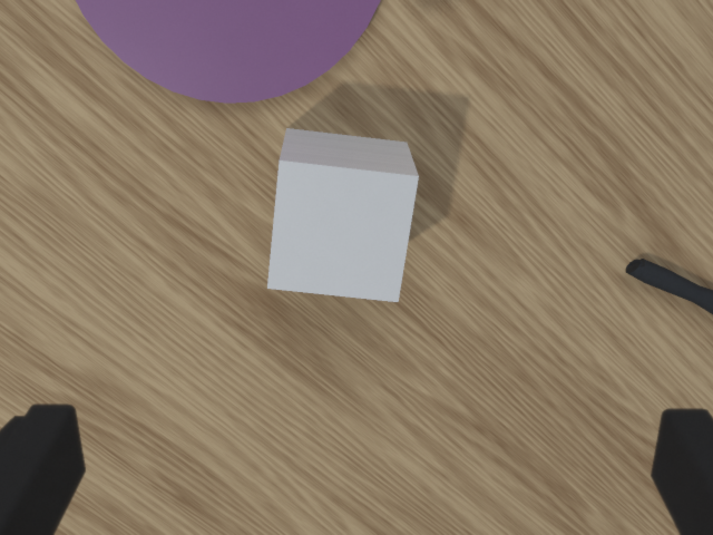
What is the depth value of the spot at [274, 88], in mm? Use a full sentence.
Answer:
The depth of the spot at [274, 88] is 257 mm.
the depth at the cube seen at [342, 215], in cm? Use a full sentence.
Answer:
The cube seen at [342, 215] lies at roughly 23.6 cm from the camera.
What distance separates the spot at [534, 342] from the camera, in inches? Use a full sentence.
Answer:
The z-distance from the camera to the spot at [534, 342] is 11.8 in.
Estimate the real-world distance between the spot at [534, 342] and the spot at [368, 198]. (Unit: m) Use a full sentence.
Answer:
In the real scene, the spot at [534, 342] and the spot at [368, 198] are separated by 0.102 m, point to point.
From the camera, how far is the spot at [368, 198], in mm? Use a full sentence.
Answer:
The spot at [368, 198] appears at a camera distance of 234 mm.
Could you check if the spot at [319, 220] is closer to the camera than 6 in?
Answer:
no
